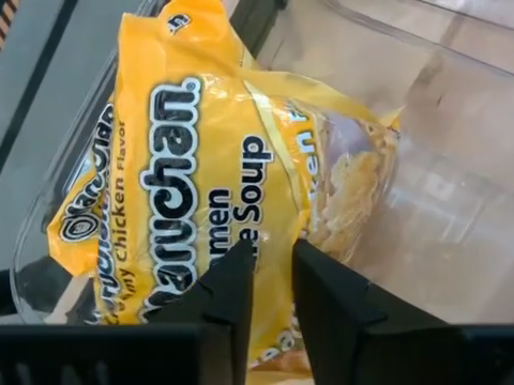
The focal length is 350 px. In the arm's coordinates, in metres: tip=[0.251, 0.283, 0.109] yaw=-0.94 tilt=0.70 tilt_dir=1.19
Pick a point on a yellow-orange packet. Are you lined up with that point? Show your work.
Yellow-orange packet: at (214, 182)
Going straight down, the gripper lands at: (269, 256)
Gap right in the image ≈ -0.013 m
Gap up in the image ≈ 0.022 m
Image right, in the arm's axes = (cos(yaw), sin(yaw)) = (cos(-0.94), sin(-0.94)) = (0.590, -0.808)
Image up, in the arm's axes = (-sin(yaw), cos(yaw)) = (0.808, 0.590)
Move = gap right × image right + gap up × image up = -0.013 × (0.590, -0.808) + 0.022 × (0.808, 0.590) = (0.010, 0.023) m
Target = tip + move = (0.251, 0.283) + (0.010, 0.023) = (0.261, 0.306) m
Length of the move = √(0.010² + 0.023²) = 0.025 m
Lined up (within 0.02 m)? 0.025 ≥ 0.02, so no
